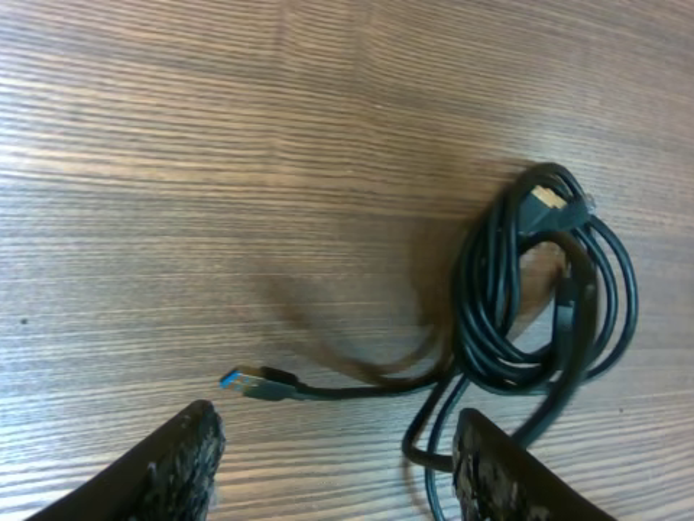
Along the camera's viewing axis, the spot at pixel (2, 129) is 16.8 cm out.
Along the camera's viewing axis, the spot at pixel (560, 267) is 28.4 cm out.
Along the camera's viewing axis, the spot at pixel (385, 301) is 24.3 cm out.
Along the camera's viewing axis, the spot at pixel (317, 259) is 22.5 cm out.
Along the camera's viewing axis, the spot at pixel (473, 335) is 23.4 cm out.
